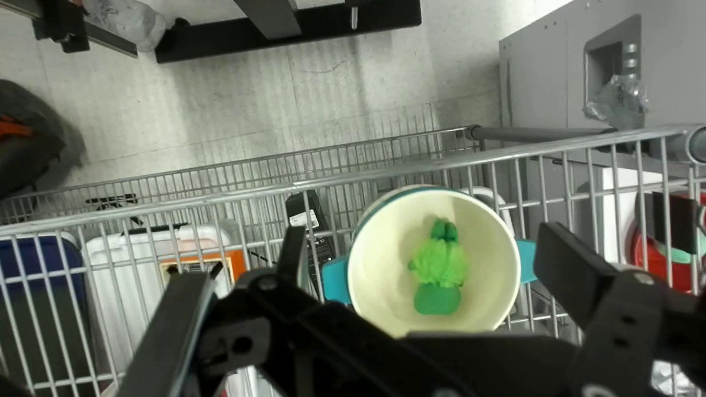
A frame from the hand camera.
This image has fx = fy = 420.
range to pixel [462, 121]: 42.2 inches.
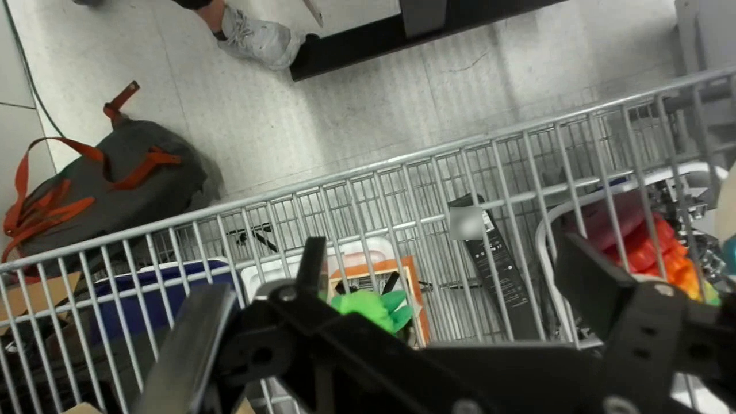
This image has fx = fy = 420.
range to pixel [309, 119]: 40.9 inches.
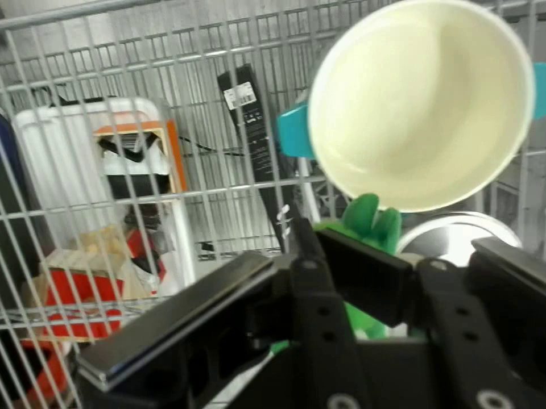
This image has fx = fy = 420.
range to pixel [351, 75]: 11.9 inches.
